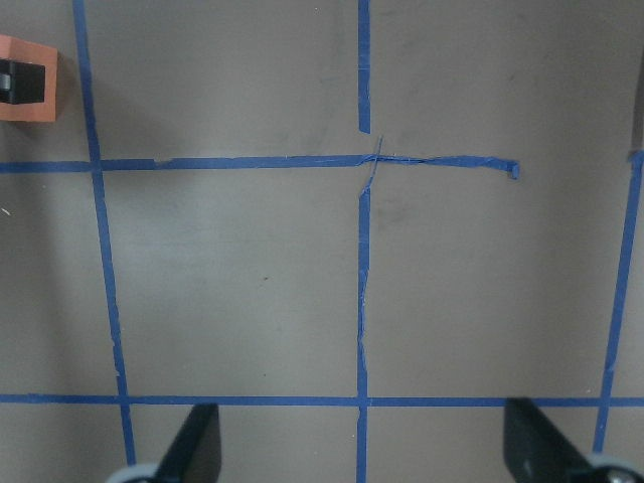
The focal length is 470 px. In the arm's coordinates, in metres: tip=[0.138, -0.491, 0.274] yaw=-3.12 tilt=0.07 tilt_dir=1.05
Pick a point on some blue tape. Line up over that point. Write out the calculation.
Blue tape: pixel (616, 312)
Going straight down, the gripper lands at: (349, 256)
Offset right in the image ≈ 0.250 m
Offset up in the image ≈ -0.058 m
Image right, in the arm's axes = (cos(yaw), sin(yaw)) = (cos(-3.12), sin(-3.12)) = (-1.000, -0.022)
Image up, in the arm's axes = (-sin(yaw), cos(yaw)) = (0.022, -1.000)
Move = offset right * image right + offset up * image up = 0.250 * (-1.000, -0.022) + (-0.058) * (0.022, -1.000) = (-0.251, 0.053) m
New position = tip + move = (0.138, -0.491) + (-0.251, 0.053) = (-0.113, -0.438) m
Length of the move = sqrt((-0.251)^2 + 0.053^2) = 0.257 m
Lined up before moving (within 0.02 m)? 0.257 >= 0.02, so no
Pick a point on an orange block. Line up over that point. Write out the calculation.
Orange block: pixel (14, 49)
Going straight down, the gripper lands at: (349, 256)
Offset right in the image ≈ -0.250 m
Offset up in the image ≈ 0.176 m
Image right, in the arm's axes = (cos(yaw), sin(yaw)) = (cos(-3.12), sin(-3.12)) = (-1.000, -0.022)
Image up, in the arm's axes = (-sin(yaw), cos(yaw)) = (0.022, -1.000)
Move = offset right * image right + offset up * image up = -0.250 * (-1.000, -0.022) + 0.176 * (0.022, -1.000) = (0.254, -0.170) m
New position = tip + move = (0.138, -0.491) + (0.254, -0.170) = (0.392, -0.661) m
Length of the move = sqrt(0.254^2 + (-0.170)^2) = 0.306 m
Lined up before moving (within 0.02 m)? 0.306 >= 0.02, so no
